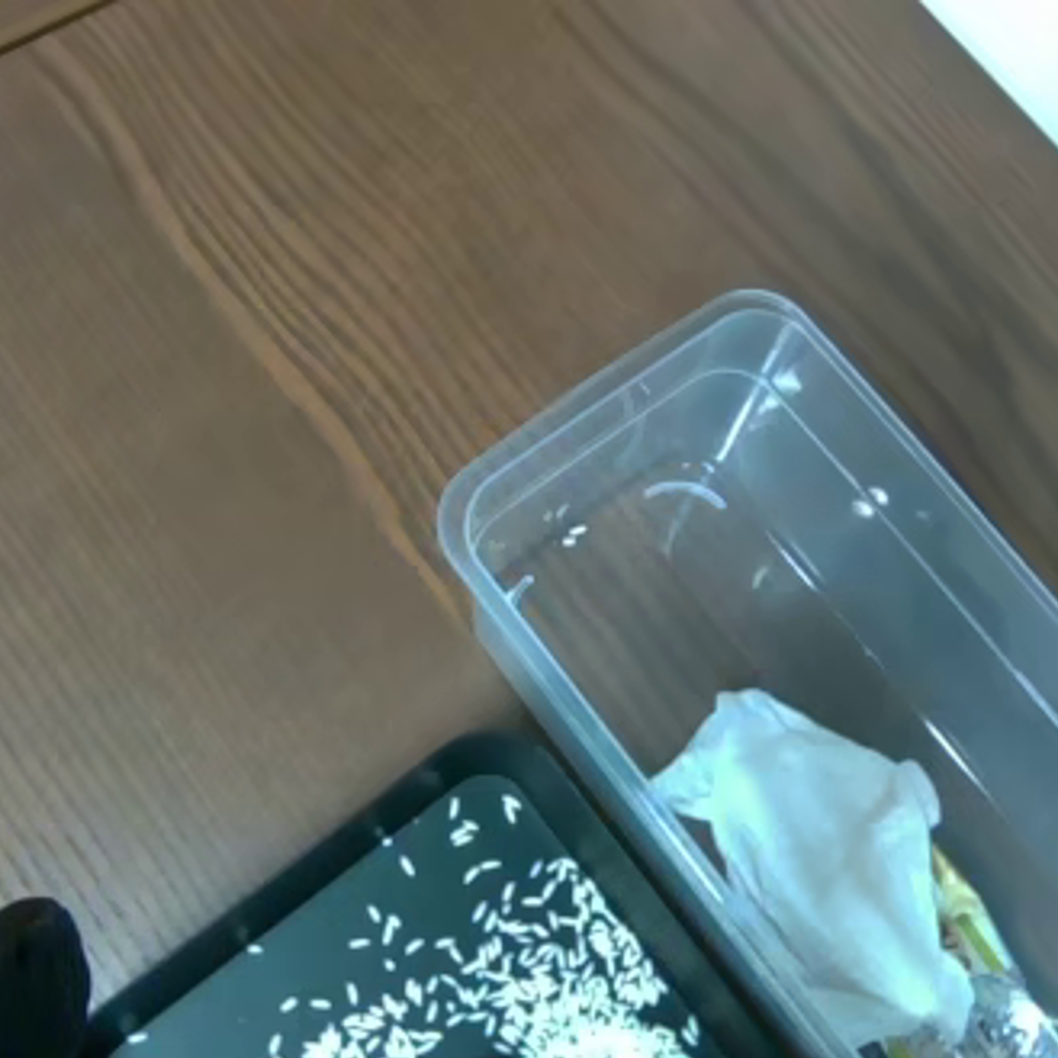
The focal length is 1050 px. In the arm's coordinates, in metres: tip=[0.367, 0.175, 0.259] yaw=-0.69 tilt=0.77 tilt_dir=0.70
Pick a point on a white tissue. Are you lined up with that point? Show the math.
White tissue: at (818, 808)
Where the gripper would land if lowered vertically: (439, 910)
Error right in the image ≈ 0.126 m
Error up in the image ≈ 0.034 m
Image right, in the arm's axes = (cos(yaw), sin(yaw)) = (cos(-0.69), sin(-0.69)) = (0.771, -0.637)
Image up, in the arm's axes = (-sin(yaw), cos(yaw)) = (0.637, 0.771)
Move = error right · image right + error up · image up = 0.126 · (0.771, -0.637) + 0.034 · (0.637, 0.771) = (0.119, -0.054) m
Goal = tip + move = (0.367, 0.175) + (0.119, -0.054) = (0.486, 0.121) m
Length of the move = √(0.119² + (-0.054)²) = 0.131 m
Lined up (within 0.02 m)? 0.131 ≥ 0.02, so no
